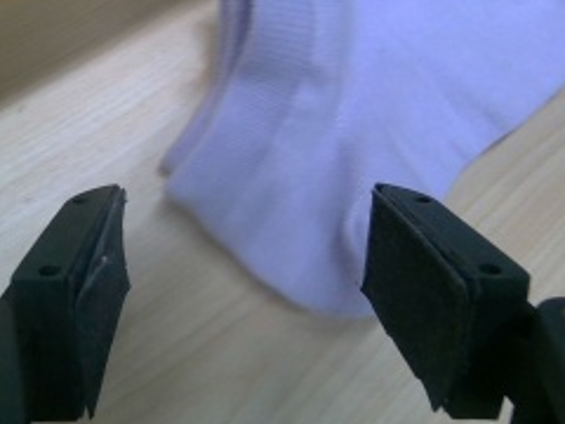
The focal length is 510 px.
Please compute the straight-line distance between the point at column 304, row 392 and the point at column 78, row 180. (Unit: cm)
About 8.2 cm apart.
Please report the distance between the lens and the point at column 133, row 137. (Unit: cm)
Approximately 13.4 cm.
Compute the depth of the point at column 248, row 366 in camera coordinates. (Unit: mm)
Looks like 135 mm.
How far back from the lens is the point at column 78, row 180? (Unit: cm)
Roughly 12.6 cm from the viewpoint.
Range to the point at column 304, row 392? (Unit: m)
0.141 m from the camera.
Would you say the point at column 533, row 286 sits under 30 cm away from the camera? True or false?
true
